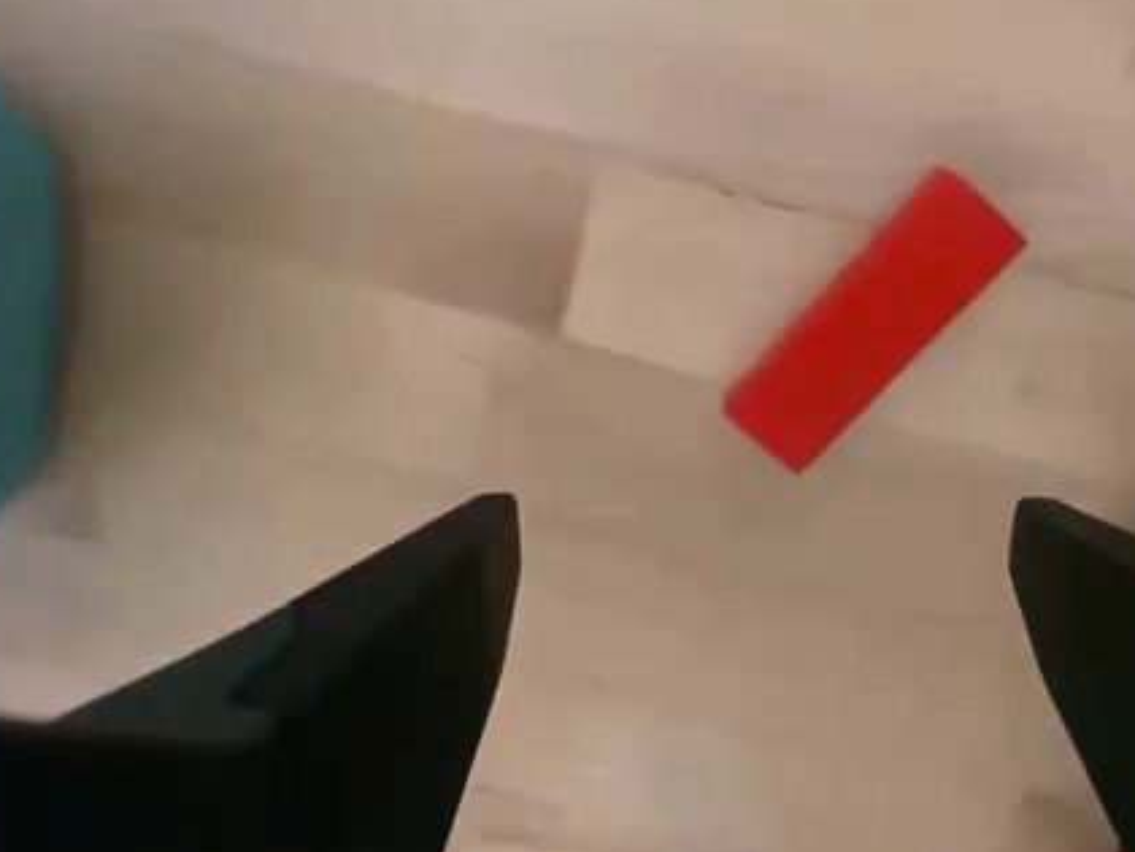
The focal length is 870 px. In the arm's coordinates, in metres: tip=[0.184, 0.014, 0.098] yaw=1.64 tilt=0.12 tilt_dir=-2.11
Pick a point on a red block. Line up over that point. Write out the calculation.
Red block: at (876, 317)
Spot straight below the gripper: (782, 329)
Offset right in the picture ~ 0.021 m
Offset up in the picture ~ 0.006 m
Picture right, in the arm's axes = (cos(yaw), sin(yaw)) = (cos(1.64), sin(1.64)) = (-0.069, 0.998)
Picture up, in the arm's axes = (-sin(yaw), cos(yaw)) = (-0.998, -0.069)
Move = offset right * picture right + offset up * picture up = 0.021 * (-0.069, 0.998) + 0.006 * (-0.998, -0.069) = (-0.007, 0.021) m
New position = tip + move = (0.184, 0.014) + (-0.007, 0.021) = (0.177, 0.035) m
Distance to move = sqrt((-0.007)**2 + 0.021**2) = 0.022 m
Lined up before the move (within 0.02 m)? 0.022 >= 0.02, so no
